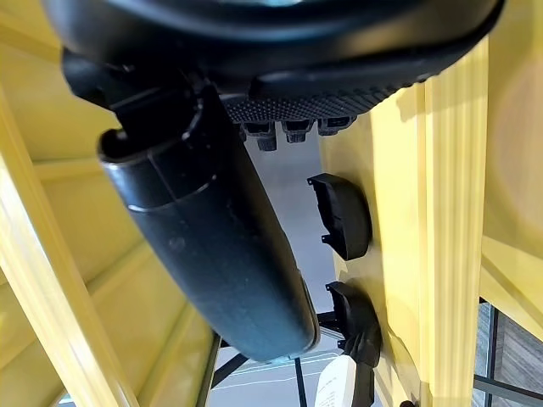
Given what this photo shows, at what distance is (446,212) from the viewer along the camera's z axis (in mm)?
202

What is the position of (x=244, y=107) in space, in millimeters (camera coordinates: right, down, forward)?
(-7, -27, 66)

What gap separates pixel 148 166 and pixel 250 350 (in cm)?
6.3

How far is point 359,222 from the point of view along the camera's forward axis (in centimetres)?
34.5

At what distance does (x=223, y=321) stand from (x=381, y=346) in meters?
0.39

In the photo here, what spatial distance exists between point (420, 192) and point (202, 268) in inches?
7.96

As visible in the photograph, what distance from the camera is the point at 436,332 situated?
0.23m

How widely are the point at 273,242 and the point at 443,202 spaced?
0.626 ft

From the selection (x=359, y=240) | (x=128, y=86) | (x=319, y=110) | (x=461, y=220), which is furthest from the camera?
(x=359, y=240)

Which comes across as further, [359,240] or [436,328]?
[359,240]

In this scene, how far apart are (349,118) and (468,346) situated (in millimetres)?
269

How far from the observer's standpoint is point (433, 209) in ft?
0.65

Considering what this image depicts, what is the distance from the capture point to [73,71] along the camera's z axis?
46 mm

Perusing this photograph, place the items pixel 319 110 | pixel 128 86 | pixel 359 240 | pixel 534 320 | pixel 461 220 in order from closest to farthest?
pixel 128 86, pixel 319 110, pixel 461 220, pixel 359 240, pixel 534 320

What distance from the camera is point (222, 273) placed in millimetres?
62

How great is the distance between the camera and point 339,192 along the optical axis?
0.35 m

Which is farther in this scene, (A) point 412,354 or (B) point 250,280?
(A) point 412,354

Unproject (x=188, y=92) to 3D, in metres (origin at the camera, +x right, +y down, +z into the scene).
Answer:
(-0.015, -0.023, 0.048)

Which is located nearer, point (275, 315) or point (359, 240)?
point (275, 315)

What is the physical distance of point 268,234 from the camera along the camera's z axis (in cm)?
6.3

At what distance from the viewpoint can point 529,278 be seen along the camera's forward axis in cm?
54.6

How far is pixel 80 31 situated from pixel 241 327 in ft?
0.24

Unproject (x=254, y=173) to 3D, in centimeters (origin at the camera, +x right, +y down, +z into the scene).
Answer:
(-0.4, -1.0, 6.3)
